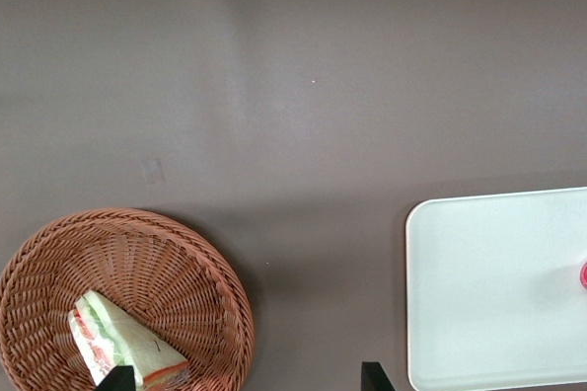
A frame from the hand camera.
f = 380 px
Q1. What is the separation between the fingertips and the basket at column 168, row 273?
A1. Distance from the claw tips to the basket is estimated at 12.8 in.

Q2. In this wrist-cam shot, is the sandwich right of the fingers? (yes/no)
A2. No.

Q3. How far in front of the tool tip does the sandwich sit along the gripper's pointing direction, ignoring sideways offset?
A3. The fingertips would come level with the sandwich after a forward move of 8.9 in.

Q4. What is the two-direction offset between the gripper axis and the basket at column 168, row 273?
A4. Aligning the claw with the basket at column 168, row 273 in the end effector's frame takes 4.5 in left and 2.1 in down.

